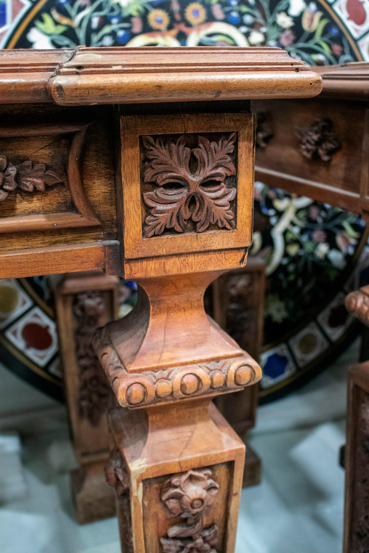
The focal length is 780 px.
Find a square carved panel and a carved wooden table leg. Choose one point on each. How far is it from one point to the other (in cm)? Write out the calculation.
Square carved panel: at (186, 183), depth ≈ 57.0 cm
Carved wooden table leg: at (88, 386), depth ≈ 97.0 cm
Difference across the image ≈ 23.8 cm
Depth difference = 97.0 - 57.0 = 40.0 cm
Total distance = √(difference across the image² + depth difference²) = √(23.8² + 40.0²) = 46.5 cm
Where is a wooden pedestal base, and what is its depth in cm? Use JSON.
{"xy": [92, 494], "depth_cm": 97.0}
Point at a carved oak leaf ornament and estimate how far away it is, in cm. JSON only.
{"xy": [188, 185], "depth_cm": 57.0}
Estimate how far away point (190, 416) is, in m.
0.64
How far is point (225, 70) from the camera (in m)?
0.54
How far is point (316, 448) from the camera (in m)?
1.12
